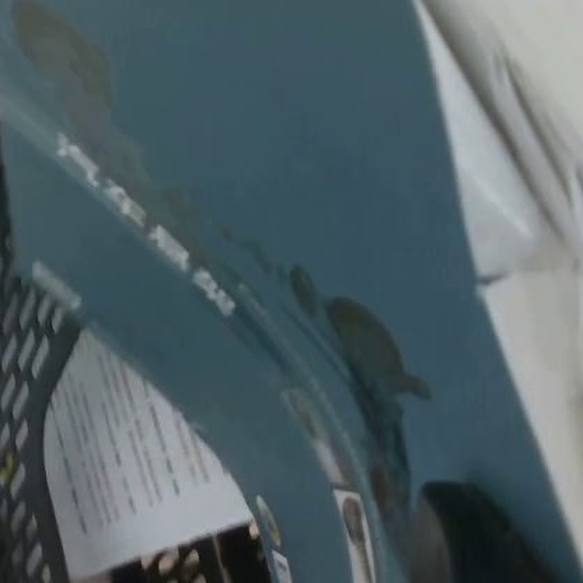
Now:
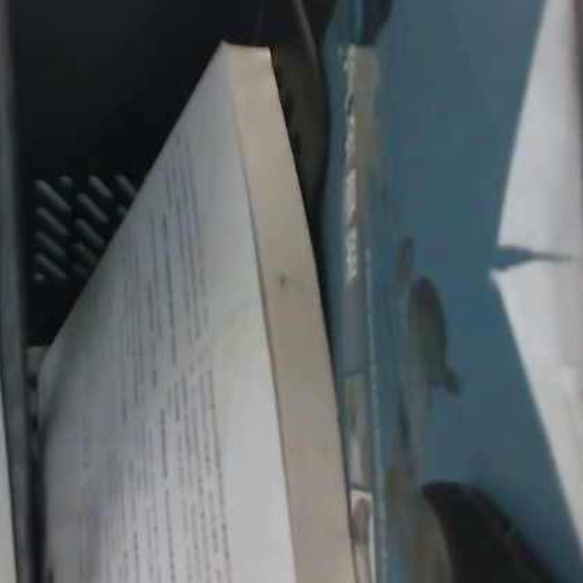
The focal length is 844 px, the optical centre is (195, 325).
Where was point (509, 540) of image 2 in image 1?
on the gripper
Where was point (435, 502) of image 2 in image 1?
on the gripper
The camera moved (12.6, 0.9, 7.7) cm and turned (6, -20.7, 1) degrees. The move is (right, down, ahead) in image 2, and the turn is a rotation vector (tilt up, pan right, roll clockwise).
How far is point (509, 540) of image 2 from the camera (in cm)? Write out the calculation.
In image 1: it moves with the camera, so can't triangulate
Depth ≈ 9.1 cm
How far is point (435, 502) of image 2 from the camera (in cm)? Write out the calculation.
In image 1: it moves with the camera, so can't triangulate
Depth ≈ 10.5 cm
